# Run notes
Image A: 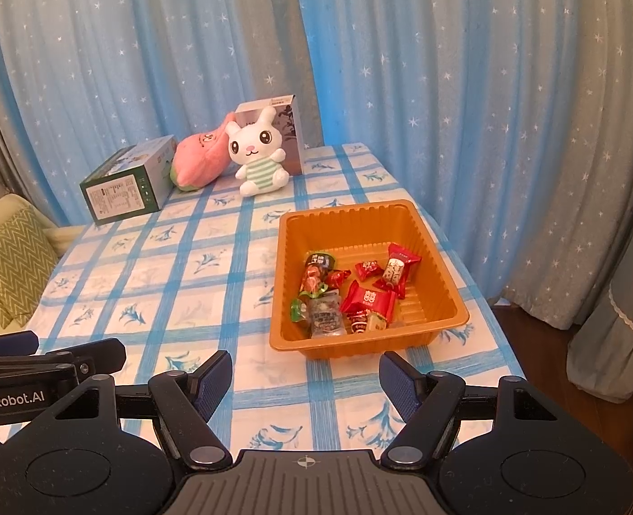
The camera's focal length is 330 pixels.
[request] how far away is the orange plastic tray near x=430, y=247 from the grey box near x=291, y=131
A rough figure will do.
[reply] Measured point to point, the grey box near x=291, y=131 and the orange plastic tray near x=430, y=247 are 47 cm apart.
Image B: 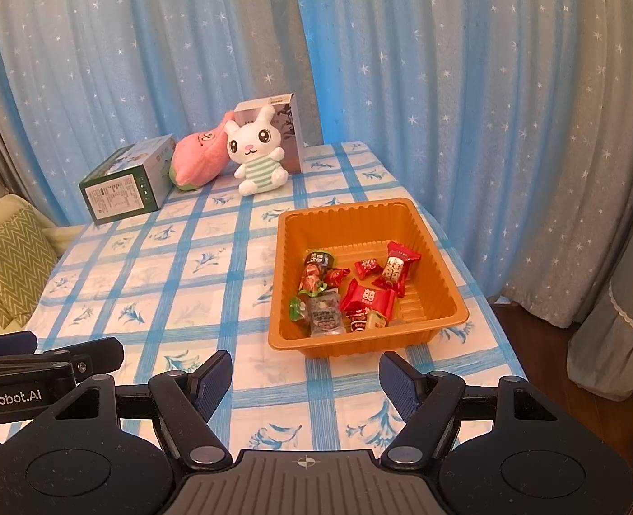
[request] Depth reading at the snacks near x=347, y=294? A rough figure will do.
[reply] The camera's distance to the snacks near x=347, y=294 comes out to 44 cm.
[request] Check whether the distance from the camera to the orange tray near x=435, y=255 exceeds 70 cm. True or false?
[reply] false
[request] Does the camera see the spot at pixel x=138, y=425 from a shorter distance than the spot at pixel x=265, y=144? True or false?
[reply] true
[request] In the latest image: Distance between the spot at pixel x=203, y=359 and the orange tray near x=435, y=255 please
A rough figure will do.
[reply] The actual distance between the spot at pixel x=203, y=359 and the orange tray near x=435, y=255 is close to 33 cm.
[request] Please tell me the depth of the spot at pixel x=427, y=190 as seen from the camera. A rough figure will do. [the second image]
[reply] In camera coordinates, the spot at pixel x=427, y=190 has a depth of 102 cm.
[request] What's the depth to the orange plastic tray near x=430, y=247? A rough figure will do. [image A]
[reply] Relative to the camera, the orange plastic tray near x=430, y=247 sits at a depth of 44 cm.
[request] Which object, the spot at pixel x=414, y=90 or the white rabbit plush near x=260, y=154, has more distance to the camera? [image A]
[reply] Between the white rabbit plush near x=260, y=154 and the spot at pixel x=414, y=90, the one that lies farther from the camera is the spot at pixel x=414, y=90.
